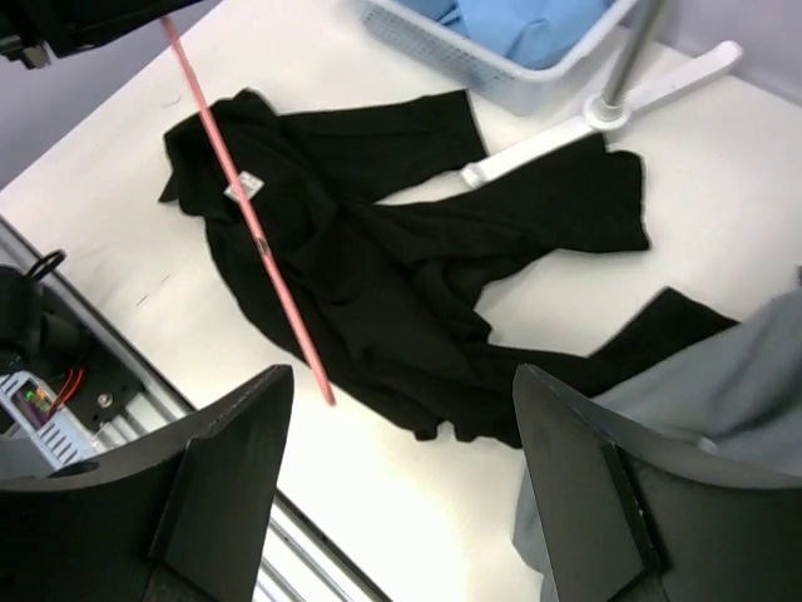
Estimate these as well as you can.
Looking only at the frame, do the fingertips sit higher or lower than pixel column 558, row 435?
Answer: Higher.
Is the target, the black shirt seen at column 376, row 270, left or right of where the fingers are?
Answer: Left.
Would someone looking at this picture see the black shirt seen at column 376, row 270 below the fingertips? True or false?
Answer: False.
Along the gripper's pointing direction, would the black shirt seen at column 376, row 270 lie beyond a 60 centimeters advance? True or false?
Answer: False.
